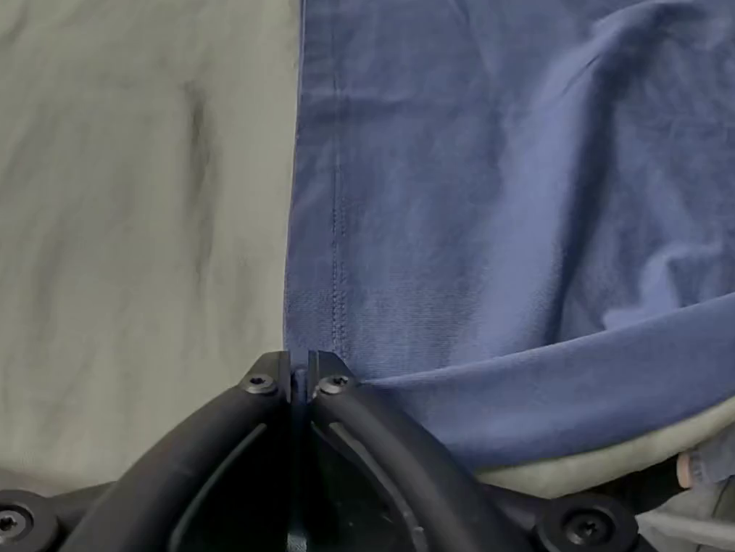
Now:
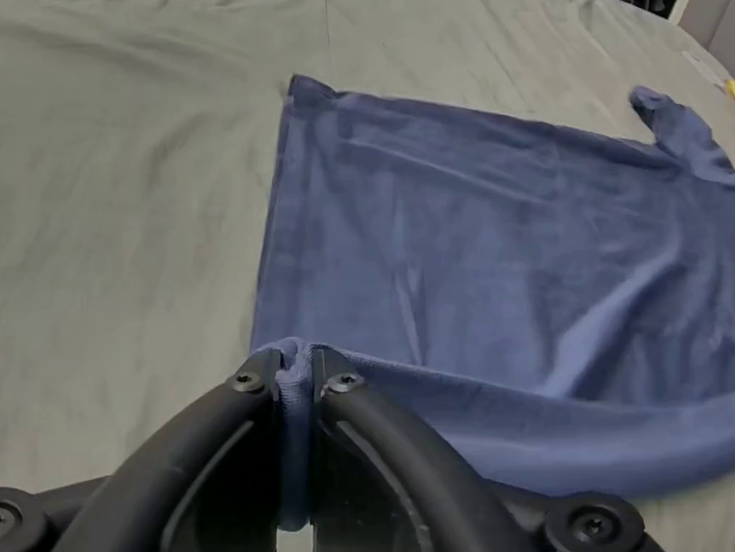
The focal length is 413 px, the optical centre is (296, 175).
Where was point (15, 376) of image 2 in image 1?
[67, 84]
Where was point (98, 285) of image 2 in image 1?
[151, 5]
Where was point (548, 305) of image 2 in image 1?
[577, 4]
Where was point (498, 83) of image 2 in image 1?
out of view
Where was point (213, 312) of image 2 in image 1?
[264, 0]
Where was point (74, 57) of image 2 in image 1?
out of view
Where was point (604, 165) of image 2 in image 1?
out of view
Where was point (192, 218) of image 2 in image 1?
out of view
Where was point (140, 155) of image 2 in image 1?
out of view
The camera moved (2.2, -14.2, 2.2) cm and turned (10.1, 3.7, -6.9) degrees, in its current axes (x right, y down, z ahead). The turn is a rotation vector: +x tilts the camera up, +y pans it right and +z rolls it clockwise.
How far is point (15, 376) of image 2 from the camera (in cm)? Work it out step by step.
Match in image 1: (67, 84)
Lens distortion: too large to triangulate
Depth ≈ 17.8 cm
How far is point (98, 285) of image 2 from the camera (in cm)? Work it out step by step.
Match in image 1: (151, 5)
Lens distortion: too large to triangulate
Depth ≈ 22.5 cm
